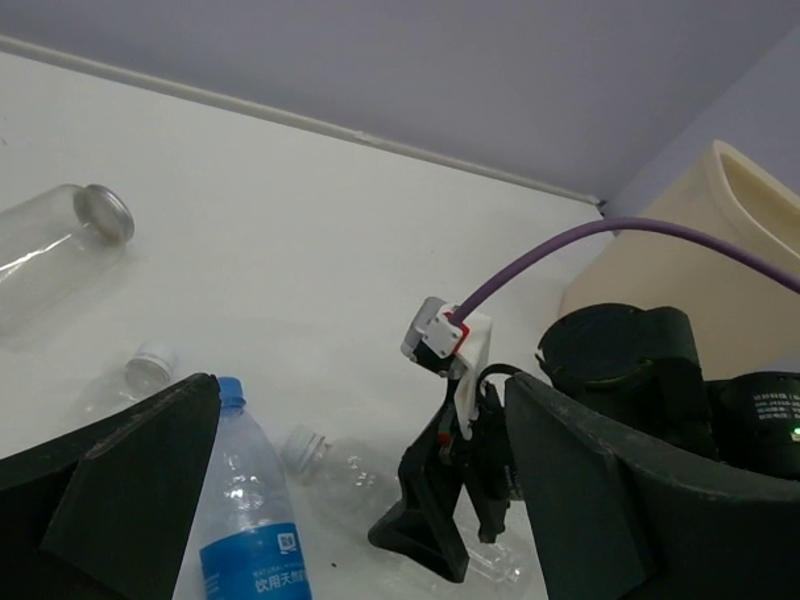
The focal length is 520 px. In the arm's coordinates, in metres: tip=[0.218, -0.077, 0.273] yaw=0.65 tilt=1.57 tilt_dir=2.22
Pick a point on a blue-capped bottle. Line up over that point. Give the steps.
Blue-capped bottle: at (251, 554)
Where the gripper would land: (206, 568)
Error right in the image ≈ 0.022 m
Error up in the image ≈ 0.006 m
Image right, in the arm's axes = (cos(yaw), sin(yaw)) = (cos(0.65), sin(0.65)) = (0.796, 0.605)
Image up, in the arm's axes = (-sin(yaw), cos(yaw)) = (-0.605, 0.796)
Move = error right × image right + error up × image up = 0.022 × (0.796, 0.605) + 0.006 × (-0.605, 0.796) = (0.014, 0.018) m
Goal = tip + move = (0.218, -0.077) + (0.014, 0.018) = (0.232, -0.059) m
Distance to move = √(0.014² + 0.018²) = 0.023 m
Already lined up (within 0.02 m)? 0.023 ≥ 0.02, so no
